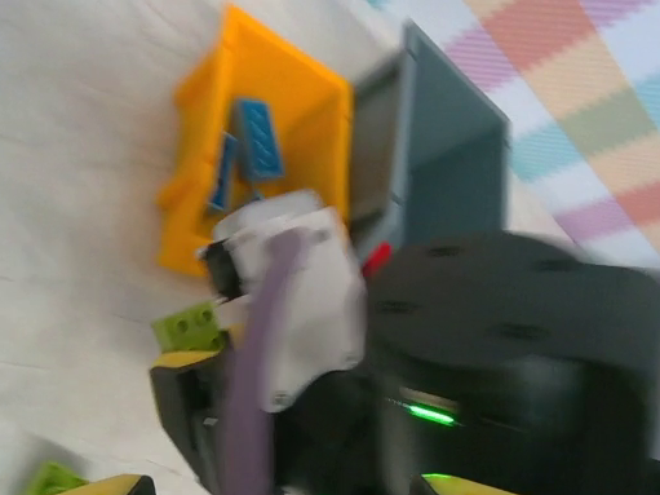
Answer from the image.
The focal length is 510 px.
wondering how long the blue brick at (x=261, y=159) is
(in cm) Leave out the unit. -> 6.9
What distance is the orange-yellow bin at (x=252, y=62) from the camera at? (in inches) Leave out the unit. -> 14.8
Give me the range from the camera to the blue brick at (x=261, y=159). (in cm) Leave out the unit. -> 41.2
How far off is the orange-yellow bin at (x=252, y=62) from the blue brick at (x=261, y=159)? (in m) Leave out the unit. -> 0.072
